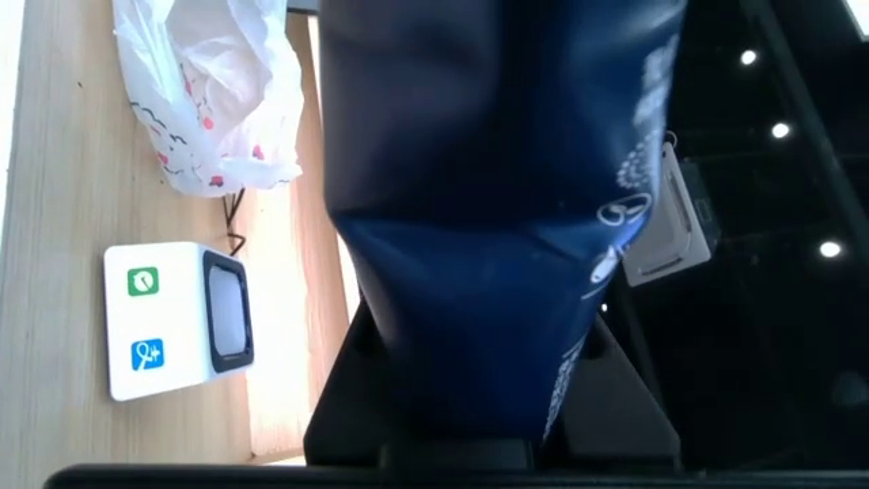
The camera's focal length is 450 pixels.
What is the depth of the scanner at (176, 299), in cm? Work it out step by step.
Real span: about 9.3 cm
Endpoints: (173, 242), (182, 387)
Apparent span = sqrt((182 - 173)^2 + (387 - 242)^2) = 145 px
Distance from the camera = focal length * real span / apparent span = 450 * 9.3 / 145 = 28.9 cm
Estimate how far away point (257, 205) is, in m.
0.679
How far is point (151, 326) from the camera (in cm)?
27.6
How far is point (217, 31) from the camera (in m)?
0.511
